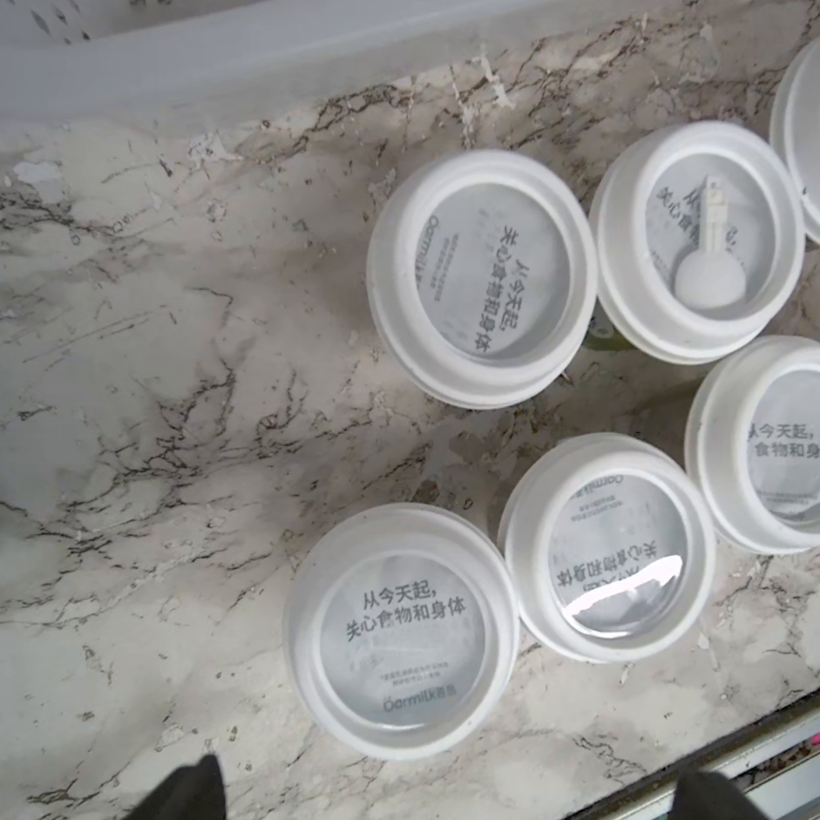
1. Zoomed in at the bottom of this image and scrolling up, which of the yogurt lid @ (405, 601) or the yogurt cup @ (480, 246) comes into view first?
the yogurt lid
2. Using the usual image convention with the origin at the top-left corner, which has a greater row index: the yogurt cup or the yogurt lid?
the yogurt lid
